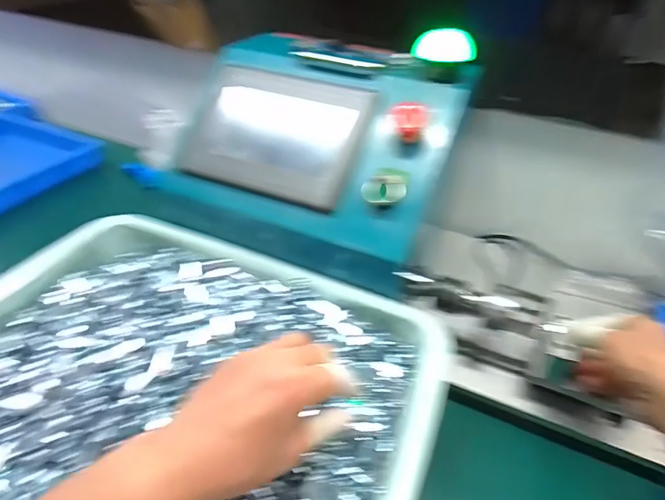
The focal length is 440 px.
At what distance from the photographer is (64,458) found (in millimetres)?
322

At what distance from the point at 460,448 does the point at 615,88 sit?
37.13 inches

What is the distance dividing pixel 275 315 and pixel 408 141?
0.747 feet

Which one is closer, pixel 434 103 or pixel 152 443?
pixel 152 443

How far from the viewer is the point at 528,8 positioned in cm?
115.1

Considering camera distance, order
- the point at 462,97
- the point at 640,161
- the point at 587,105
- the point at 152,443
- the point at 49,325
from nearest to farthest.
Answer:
the point at 152,443 → the point at 49,325 → the point at 462,97 → the point at 640,161 → the point at 587,105

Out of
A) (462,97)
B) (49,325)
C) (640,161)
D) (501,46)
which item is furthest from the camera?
(501,46)

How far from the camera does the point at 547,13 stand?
3.646 ft

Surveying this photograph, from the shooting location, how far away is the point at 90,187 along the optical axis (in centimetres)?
84.8

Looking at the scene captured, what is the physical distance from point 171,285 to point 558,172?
0.579m

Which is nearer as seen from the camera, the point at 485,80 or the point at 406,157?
the point at 406,157

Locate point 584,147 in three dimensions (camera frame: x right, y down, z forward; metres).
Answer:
(0.368, -0.149, 0.642)

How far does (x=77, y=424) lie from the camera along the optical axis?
333 millimetres

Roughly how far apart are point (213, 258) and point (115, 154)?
509mm

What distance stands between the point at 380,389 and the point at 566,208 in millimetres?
454

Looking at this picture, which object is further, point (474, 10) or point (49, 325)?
point (474, 10)

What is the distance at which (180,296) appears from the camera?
0.460 m

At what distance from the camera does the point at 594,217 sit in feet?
2.116

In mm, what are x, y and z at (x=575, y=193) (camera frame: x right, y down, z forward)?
(366, -85, 663)

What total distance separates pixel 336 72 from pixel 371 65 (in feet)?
0.134

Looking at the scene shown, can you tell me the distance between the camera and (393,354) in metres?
0.433

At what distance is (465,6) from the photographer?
1.257 metres

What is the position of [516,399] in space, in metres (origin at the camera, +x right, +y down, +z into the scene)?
(0.217, 0.176, 0.518)
